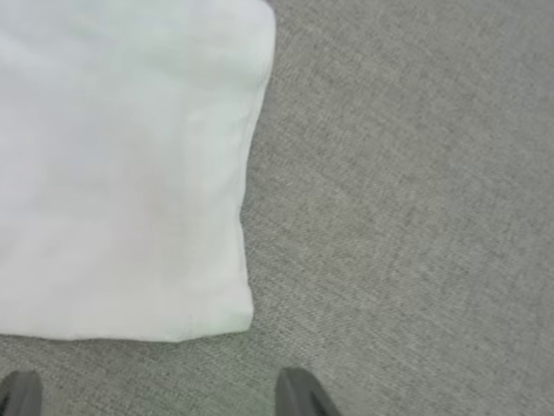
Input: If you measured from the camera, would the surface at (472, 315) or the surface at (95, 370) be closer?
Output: surface at (95, 370)
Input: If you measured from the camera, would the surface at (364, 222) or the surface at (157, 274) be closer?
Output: surface at (157, 274)
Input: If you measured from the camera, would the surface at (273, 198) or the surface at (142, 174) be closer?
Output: surface at (142, 174)
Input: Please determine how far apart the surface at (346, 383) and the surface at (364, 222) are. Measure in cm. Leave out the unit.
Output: 5.1
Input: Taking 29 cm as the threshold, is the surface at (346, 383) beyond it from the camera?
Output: Nope
